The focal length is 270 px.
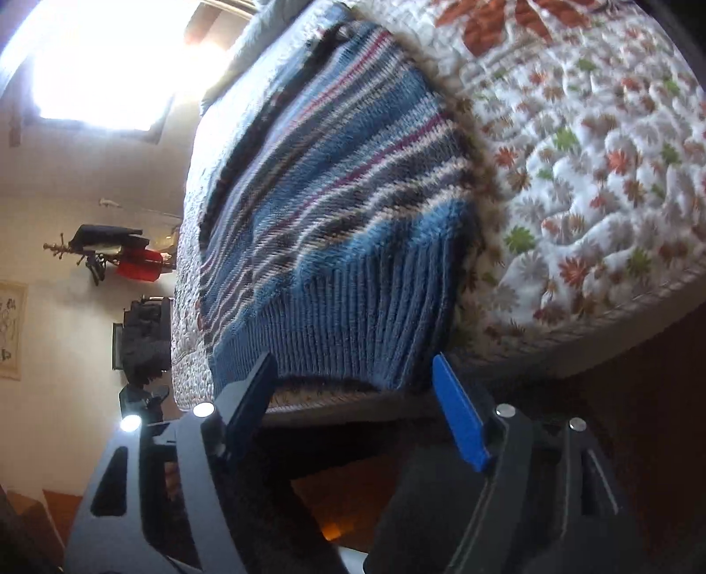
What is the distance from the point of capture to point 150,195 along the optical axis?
83.64 inches

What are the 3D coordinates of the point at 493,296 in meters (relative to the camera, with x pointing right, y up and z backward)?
(0.067, -0.003, -0.119)

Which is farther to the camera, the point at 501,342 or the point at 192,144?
the point at 192,144

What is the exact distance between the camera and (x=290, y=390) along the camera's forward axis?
25.1 centimetres

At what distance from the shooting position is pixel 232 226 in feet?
1.130

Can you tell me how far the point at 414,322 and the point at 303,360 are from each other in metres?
0.116

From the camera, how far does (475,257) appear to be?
127mm

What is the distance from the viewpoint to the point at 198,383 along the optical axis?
0.493 metres

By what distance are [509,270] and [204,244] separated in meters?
0.554

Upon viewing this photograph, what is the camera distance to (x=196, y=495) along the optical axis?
40 millimetres

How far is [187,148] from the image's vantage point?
74.16 inches

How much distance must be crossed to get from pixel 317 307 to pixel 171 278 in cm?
270.6

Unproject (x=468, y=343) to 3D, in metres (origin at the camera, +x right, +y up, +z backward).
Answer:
(0.059, -0.028, -0.130)

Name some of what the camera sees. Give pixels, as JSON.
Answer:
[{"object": "bright window", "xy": [102, 66]}]

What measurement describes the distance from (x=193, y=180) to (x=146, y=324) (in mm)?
1329

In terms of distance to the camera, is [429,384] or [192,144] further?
[192,144]

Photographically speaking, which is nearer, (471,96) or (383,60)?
(471,96)

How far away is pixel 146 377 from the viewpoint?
1.508 m
